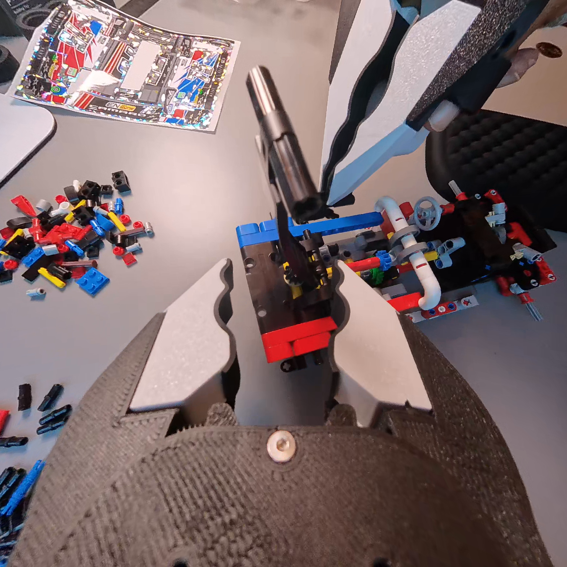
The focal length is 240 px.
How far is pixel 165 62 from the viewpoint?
0.918 ft

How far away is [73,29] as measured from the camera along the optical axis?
26.3cm

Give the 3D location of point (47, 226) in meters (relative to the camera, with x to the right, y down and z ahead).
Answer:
(-0.193, -0.046, 0.194)

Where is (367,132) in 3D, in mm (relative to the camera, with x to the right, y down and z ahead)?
(46, -84, 132)

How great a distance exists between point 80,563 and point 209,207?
0.705ft

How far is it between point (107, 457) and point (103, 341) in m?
0.15

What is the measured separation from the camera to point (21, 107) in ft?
0.78

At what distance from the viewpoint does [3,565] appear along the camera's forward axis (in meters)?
0.13

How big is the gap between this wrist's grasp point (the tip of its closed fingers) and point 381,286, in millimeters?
75

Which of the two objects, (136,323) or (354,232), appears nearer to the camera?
(136,323)

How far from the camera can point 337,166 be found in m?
0.15

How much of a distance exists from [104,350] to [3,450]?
7.4 cm

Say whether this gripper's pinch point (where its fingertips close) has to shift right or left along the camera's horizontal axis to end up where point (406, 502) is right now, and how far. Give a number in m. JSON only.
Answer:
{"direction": "right", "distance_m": 0.022}

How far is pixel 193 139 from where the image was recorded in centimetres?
24.3

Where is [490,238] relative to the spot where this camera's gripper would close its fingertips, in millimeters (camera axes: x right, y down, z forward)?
(138, -16, 6)

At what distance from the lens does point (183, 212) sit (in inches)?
8.39

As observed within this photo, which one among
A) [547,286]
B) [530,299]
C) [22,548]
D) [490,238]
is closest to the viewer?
[22,548]

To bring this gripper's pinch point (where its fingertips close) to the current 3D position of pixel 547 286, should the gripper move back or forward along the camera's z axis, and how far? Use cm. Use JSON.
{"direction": "forward", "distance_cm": 5.6}

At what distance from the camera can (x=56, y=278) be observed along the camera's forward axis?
0.18 meters

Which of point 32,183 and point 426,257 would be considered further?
point 32,183

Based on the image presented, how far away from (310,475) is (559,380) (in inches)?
9.78

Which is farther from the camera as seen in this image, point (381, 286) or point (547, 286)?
point (547, 286)

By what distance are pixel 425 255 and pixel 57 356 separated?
277 millimetres

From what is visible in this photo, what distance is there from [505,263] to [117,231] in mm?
290

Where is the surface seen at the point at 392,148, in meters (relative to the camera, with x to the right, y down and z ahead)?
(0.060, -0.074, 0.130)

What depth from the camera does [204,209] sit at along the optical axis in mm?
215

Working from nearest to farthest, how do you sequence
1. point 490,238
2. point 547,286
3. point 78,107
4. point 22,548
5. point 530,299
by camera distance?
point 22,548 → point 490,238 → point 530,299 → point 547,286 → point 78,107
